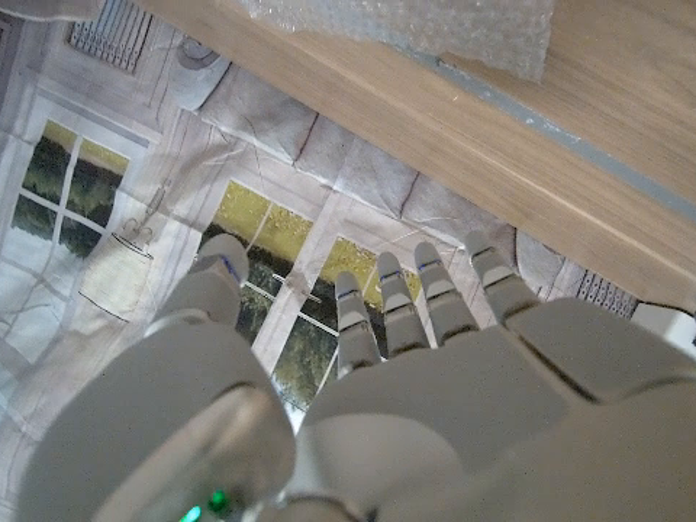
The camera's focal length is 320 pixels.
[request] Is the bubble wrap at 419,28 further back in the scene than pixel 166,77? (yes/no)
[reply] no
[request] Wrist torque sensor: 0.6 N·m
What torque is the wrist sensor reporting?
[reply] The wrist sensor is reporting a torque of 0.6 N·m.
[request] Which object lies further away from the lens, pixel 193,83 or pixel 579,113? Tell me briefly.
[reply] Pixel 193,83 is further away.
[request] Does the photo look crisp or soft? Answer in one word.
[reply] Soft
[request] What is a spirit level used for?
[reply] A spirit level is used to check whether a surface is perfectly horizontal or vertical.
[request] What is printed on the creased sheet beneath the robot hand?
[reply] It is printed with a scene that includes paned windows with dark trees showing through them.
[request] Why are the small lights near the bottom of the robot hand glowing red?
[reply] They're glowing green, not red.
